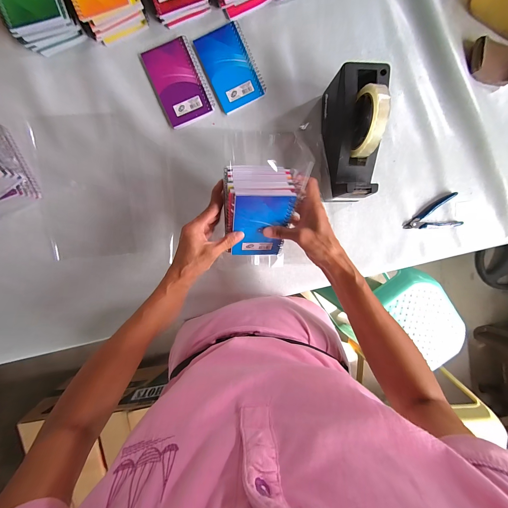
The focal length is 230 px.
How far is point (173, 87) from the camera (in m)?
0.414
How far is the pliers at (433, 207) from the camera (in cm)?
48.1
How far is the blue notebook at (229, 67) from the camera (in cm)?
42.2
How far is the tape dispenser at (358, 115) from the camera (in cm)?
39.7
